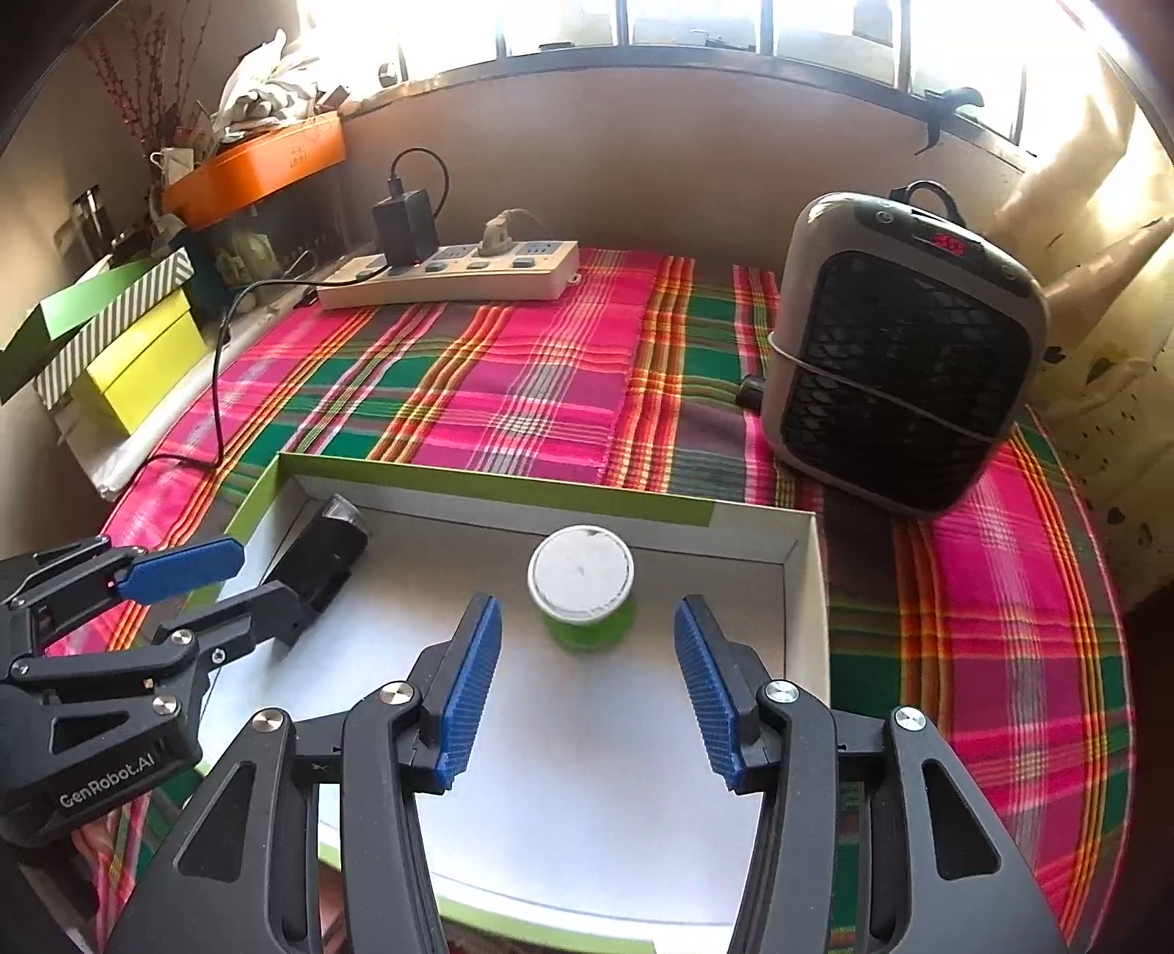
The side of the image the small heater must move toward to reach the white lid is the left.
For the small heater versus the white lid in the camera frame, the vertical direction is up.
